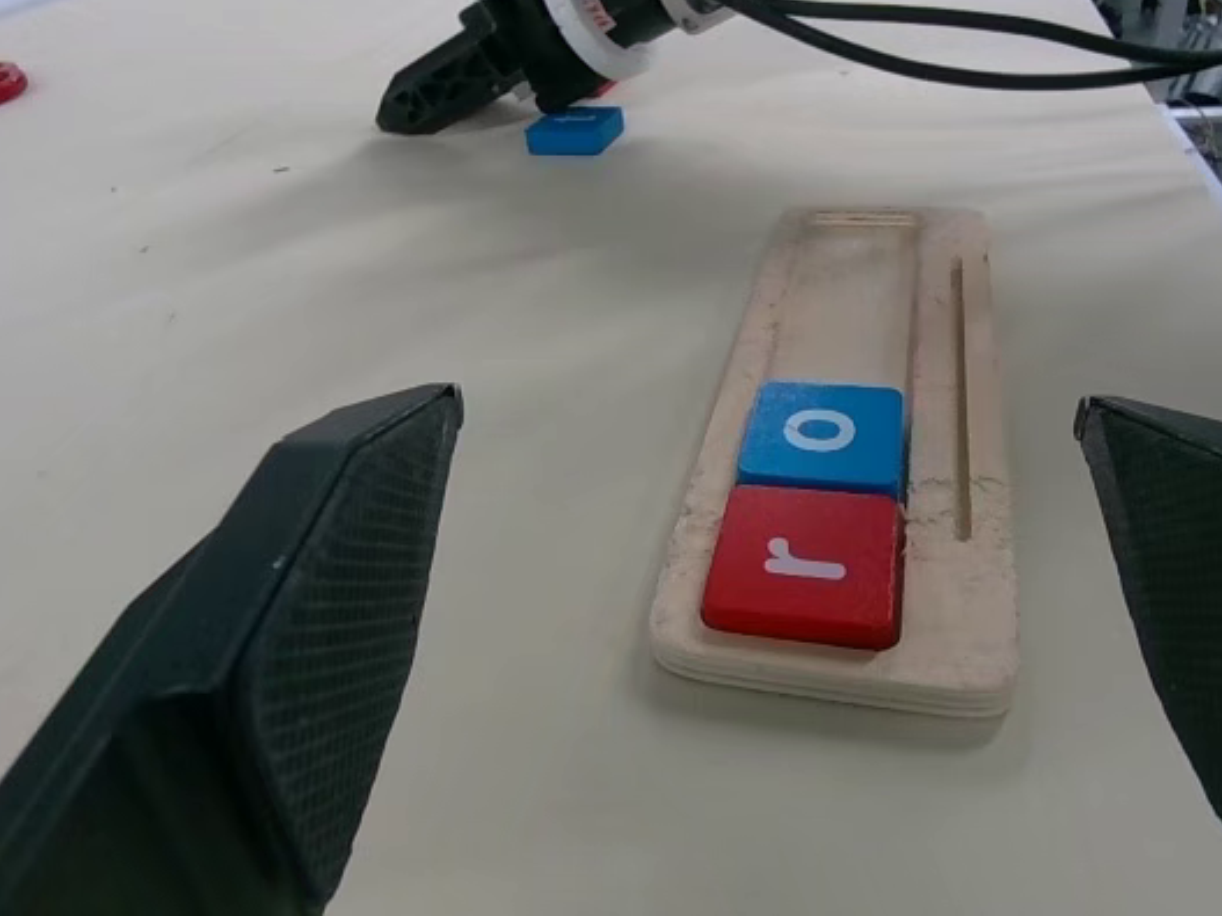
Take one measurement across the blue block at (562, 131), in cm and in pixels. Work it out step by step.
Physical span ≈ 3.6 cm
Edges: (525, 131), (622, 131)
Span in the image = 622 − 525 = 97 px
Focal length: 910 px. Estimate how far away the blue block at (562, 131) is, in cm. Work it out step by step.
Depth = focal length × physical span ÷ span in the image = 910 × 3.6 ÷ 97 = 33.8 cm
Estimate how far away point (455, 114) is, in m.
0.364
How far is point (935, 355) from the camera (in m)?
0.202
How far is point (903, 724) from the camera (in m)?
0.139
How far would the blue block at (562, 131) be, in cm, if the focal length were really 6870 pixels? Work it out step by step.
Depth = focal length × physical span ÷ span in the image = 6870 × 3.6 ÷ 97 = 255.0 cm
